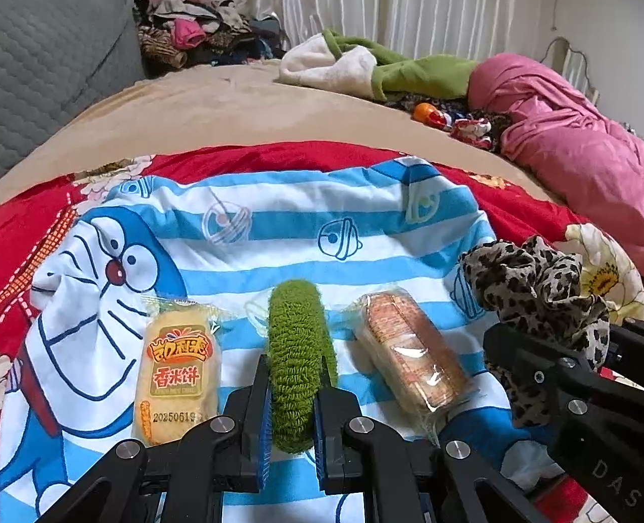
I want the one farther from the camera, pixel [70, 234] or pixel [492, 362].
1. pixel [492, 362] 2. pixel [70, 234]
2

What distance separates pixel [158, 54] from the camera?
1. 107.5 cm 2. 62.6 cm
1

If you measured straight from pixel [492, 362] to pixel [337, 235] with a ruler, what would you get?
1. 6.5 cm 2. 10.0 cm 3. 15.4 cm 4. 23.6 cm
3

How far away does pixel [337, 235] sit from the point where this was shot?
1. 24.5 cm 2. 109.3 cm 3. 51.7 cm
1

Camera-to-pixel [276, 213] range?
1. 95.3 cm 2. 58.6 cm 3. 22.2 cm 4. 36.1 cm
3

